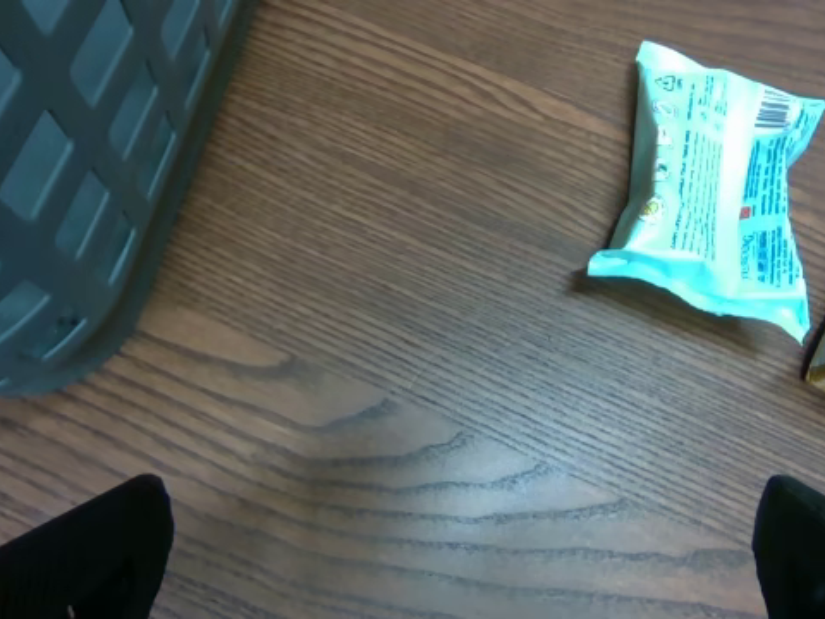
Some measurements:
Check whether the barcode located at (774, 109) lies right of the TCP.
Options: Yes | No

Yes

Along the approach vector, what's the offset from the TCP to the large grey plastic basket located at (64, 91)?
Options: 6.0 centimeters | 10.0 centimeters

6.0 centimeters

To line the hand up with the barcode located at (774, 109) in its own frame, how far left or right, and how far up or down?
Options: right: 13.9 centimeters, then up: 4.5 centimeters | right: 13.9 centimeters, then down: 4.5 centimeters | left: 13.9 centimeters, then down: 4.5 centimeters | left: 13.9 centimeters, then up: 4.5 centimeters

right: 13.9 centimeters, then up: 4.5 centimeters

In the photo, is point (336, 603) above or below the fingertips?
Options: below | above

below

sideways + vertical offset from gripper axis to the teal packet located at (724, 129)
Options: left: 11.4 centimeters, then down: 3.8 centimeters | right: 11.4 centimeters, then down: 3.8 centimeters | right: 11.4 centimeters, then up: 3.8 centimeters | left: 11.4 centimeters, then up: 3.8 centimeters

right: 11.4 centimeters, then up: 3.8 centimeters

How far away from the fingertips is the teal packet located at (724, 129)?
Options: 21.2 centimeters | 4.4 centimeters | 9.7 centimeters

21.2 centimeters

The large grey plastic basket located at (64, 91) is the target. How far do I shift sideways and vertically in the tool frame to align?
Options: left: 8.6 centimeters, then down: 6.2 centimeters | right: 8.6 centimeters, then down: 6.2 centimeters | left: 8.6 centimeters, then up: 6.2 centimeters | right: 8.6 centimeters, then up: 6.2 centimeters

left: 8.6 centimeters, then up: 6.2 centimeters

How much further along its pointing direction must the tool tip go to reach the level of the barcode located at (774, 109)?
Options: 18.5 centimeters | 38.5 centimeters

18.5 centimeters

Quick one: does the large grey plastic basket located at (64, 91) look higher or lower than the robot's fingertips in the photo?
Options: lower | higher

higher

